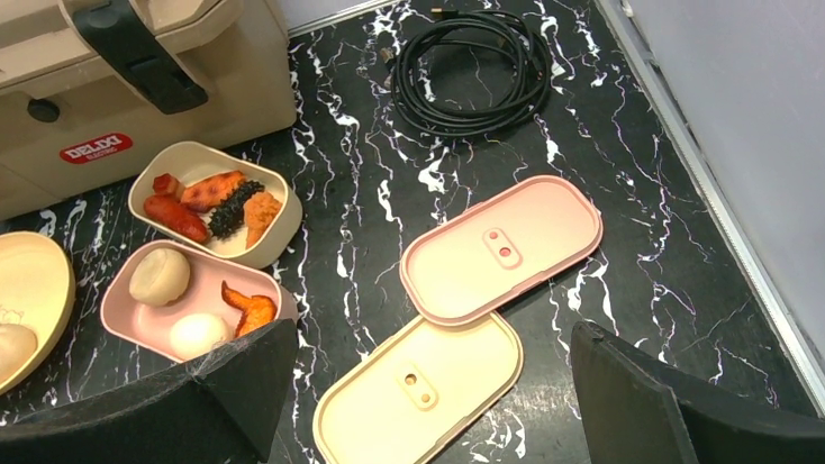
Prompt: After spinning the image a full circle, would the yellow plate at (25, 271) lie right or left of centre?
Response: left

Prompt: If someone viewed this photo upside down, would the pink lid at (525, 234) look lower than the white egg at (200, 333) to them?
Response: yes

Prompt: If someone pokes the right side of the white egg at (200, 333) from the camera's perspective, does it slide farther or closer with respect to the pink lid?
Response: farther

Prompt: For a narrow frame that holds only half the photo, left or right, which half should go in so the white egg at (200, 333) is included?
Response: left

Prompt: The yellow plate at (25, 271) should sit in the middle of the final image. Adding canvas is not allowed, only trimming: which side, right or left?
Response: right

